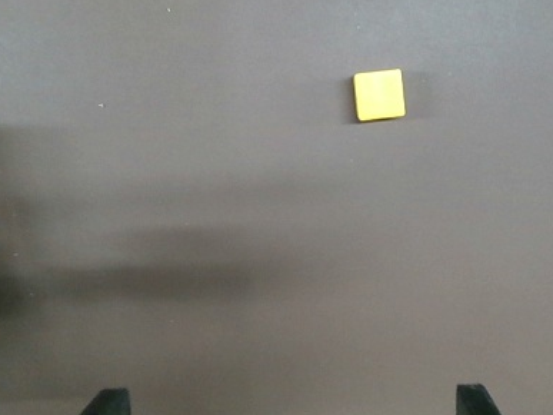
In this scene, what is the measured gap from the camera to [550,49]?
1.940 feet

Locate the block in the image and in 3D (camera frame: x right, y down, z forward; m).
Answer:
(380,96), at (0.113, -0.120, 0.587)

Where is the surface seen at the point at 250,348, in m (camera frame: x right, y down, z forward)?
(-0.031, 0.178, 0.711)

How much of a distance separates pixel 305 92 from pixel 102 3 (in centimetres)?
25.1

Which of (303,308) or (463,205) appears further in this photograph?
(303,308)

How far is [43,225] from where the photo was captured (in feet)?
2.324

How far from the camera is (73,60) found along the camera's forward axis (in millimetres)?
661

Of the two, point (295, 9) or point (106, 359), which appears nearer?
point (295, 9)

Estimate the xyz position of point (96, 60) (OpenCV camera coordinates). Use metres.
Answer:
(-0.207, -0.170, 0.658)

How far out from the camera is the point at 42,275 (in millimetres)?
723

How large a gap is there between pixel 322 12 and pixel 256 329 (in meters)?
0.391

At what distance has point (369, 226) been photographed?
0.659 m

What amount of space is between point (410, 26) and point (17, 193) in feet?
1.672

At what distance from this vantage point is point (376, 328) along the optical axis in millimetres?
685

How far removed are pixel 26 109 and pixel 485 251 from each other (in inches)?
22.55

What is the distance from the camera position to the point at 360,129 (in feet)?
2.090

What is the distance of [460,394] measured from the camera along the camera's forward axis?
5.69 inches
